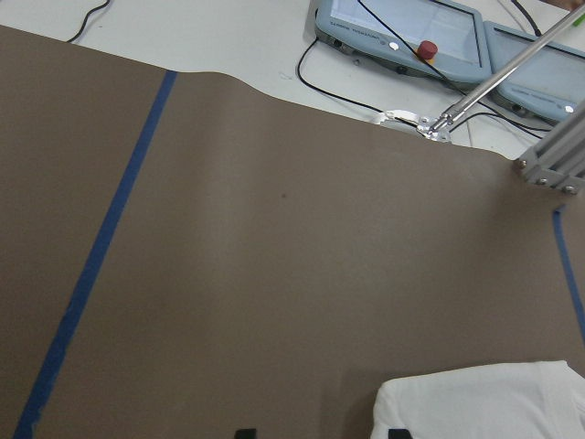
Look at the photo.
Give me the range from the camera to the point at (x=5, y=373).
23.5 cm

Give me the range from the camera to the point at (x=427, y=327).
32.1 cm

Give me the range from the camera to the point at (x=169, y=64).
55.6 cm

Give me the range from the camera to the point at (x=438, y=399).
29.3 cm

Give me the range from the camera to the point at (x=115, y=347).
25.8 cm

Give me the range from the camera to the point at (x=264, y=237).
32.7 cm

